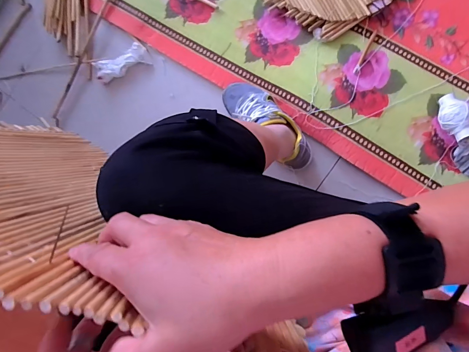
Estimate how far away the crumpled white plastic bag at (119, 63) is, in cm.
77.2
